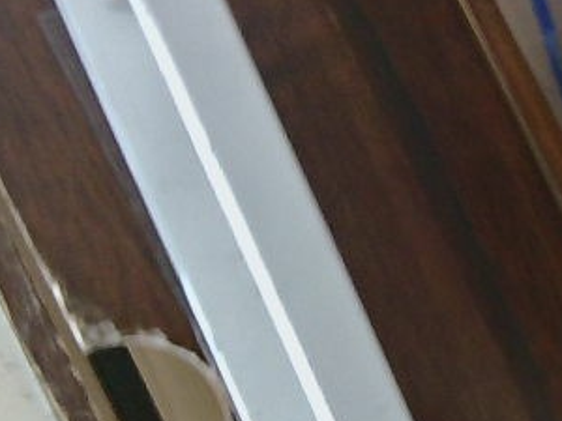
Is point column 456, row 53 nearer to the camera than point column 19, row 21, or the other way round?
That would be point column 19, row 21.
is point column 32, row 210 further away than 3.2 inches from cam
Yes.
Measure how far point column 456, row 53 and point column 113, row 40 are from each other. Round it.
approx 7 inches
How far does point column 233, row 161 sit from point column 32, row 210? Round it.
About 2 inches.
Less than 4 inches from the camera: is that where point column 113, row 40 is?
No.
Tell me the distance from the viewpoint to point column 233, row 161. Round it.
Approximately 6 inches.
Straight-line distance, point column 19, row 21 to point column 394, row 266? Round it.
4 inches or so.
I'd like the distance from the camera to point column 555, row 405. Round it.
I'd estimate 12 inches.
